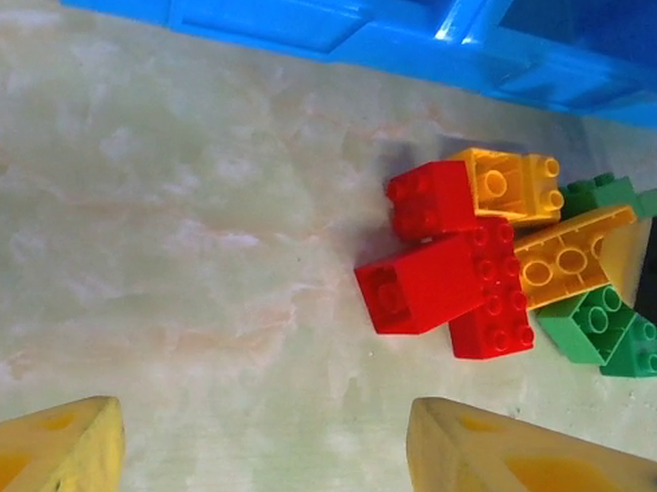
The way the red lego at 433,200 must go, vertically in the frame, to land at the small red studded plastic brick at 424,287 is down.
The red lego at 433,200, when compared with the yellow brick at 558,256 in the photo, sits on the left.
Relative to the small red studded plastic brick at 424,287, the yellow brick at 558,256 is on the right in the image.
